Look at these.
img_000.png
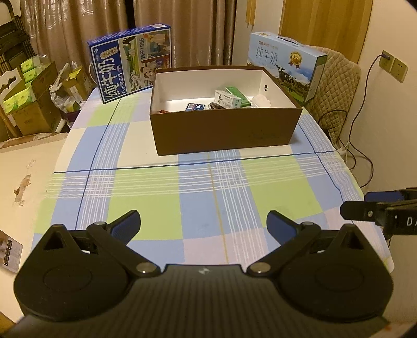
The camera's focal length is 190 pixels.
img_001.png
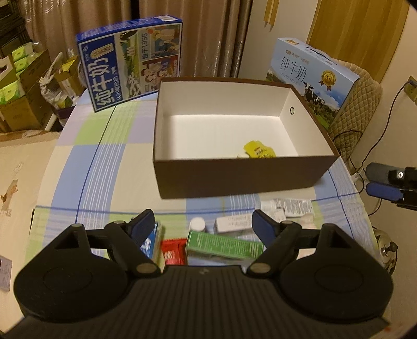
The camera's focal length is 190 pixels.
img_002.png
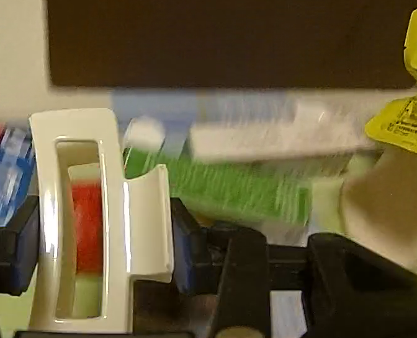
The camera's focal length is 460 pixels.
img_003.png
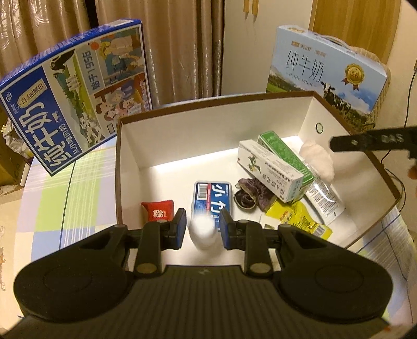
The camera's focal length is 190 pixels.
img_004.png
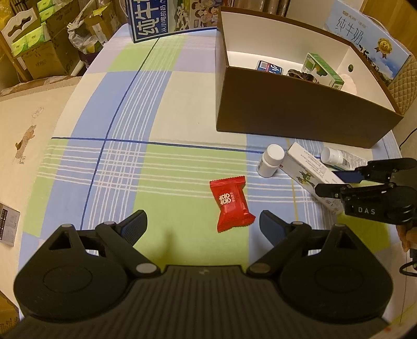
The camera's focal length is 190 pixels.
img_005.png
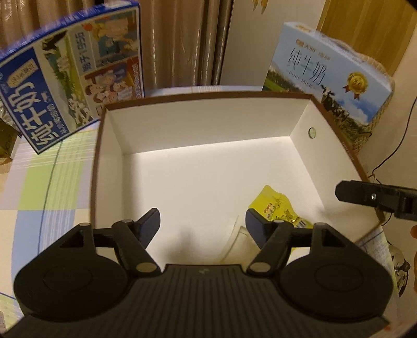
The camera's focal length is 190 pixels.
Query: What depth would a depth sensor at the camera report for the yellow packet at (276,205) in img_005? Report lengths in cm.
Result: Approximately 28.1 centimetres
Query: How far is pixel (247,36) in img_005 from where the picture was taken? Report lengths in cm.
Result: Approximately 81.8 centimetres
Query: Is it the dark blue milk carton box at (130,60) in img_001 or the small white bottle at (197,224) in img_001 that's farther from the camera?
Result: The dark blue milk carton box
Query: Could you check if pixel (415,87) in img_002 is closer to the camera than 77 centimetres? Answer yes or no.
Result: Yes
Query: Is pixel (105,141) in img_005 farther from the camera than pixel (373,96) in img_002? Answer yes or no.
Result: No
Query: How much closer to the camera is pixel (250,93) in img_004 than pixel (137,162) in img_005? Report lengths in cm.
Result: 10.2 centimetres
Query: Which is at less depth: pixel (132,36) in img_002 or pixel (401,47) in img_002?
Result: Pixel (132,36) in img_002
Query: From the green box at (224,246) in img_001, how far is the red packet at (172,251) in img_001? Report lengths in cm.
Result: Approximately 8.3 centimetres
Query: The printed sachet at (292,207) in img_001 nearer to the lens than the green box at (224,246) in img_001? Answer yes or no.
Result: No
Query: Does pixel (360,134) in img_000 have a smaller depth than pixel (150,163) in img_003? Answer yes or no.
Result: No
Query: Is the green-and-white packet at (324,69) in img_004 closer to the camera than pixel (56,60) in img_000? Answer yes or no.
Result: Yes
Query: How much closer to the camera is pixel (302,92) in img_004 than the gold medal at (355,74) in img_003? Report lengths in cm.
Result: 7.7 centimetres
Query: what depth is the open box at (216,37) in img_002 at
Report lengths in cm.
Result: Approximately 31.2 centimetres
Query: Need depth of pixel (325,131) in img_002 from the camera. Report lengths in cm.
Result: Approximately 33.2 centimetres
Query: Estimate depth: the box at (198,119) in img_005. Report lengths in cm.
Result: Approximately 29.5 centimetres
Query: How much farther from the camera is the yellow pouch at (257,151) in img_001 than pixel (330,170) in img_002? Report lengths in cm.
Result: 7.5 centimetres
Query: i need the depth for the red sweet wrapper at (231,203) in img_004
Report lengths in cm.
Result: Approximately 22.5 centimetres
